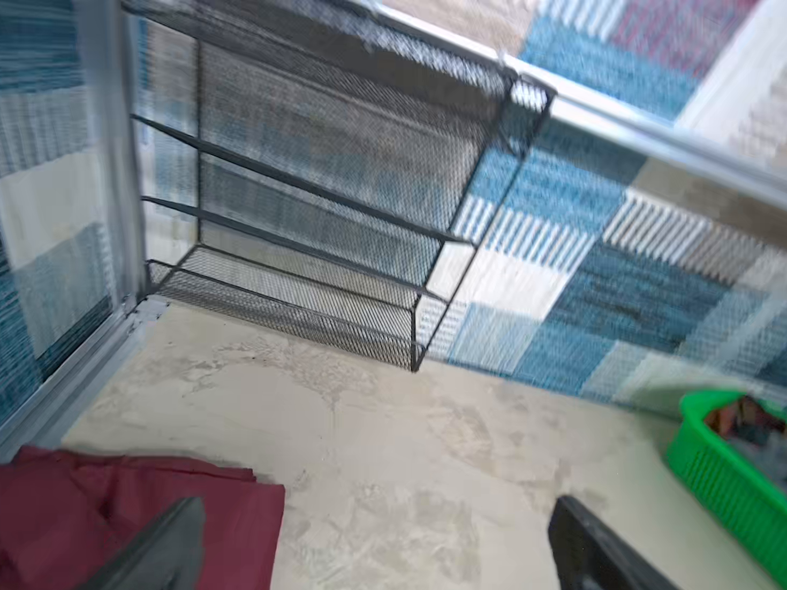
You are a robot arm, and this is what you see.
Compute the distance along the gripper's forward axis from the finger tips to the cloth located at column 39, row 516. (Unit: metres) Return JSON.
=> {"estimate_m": 0.106}
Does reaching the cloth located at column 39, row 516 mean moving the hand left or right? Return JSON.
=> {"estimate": "left"}
